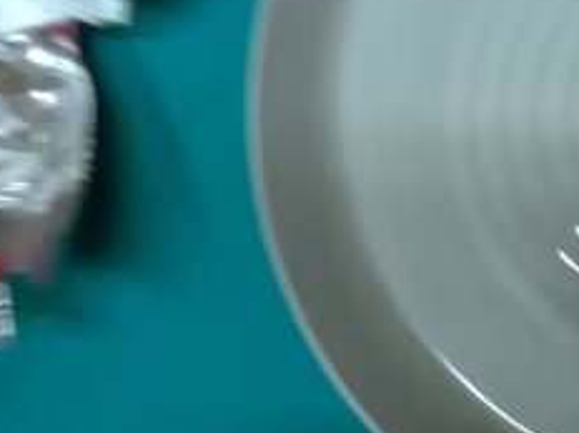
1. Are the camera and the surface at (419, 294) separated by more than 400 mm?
no
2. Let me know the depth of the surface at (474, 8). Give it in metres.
0.180 m
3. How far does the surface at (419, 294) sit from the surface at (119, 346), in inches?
3.0 in
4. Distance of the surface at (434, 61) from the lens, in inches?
7.2 in
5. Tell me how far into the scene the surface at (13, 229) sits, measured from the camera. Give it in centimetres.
18.2 cm
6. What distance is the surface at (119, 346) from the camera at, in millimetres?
207 mm
